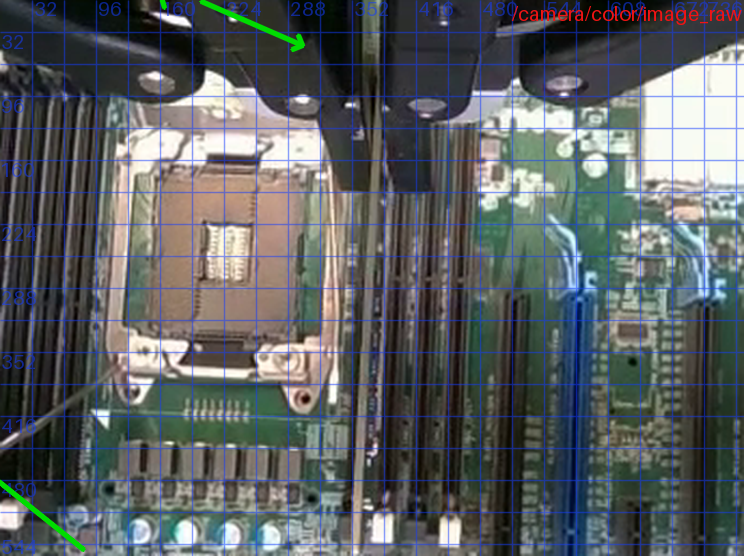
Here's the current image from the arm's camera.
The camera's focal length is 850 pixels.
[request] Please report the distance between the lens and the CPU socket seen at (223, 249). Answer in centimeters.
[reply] About 28.1 centimeters.
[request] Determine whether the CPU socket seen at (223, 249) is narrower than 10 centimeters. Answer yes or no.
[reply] yes
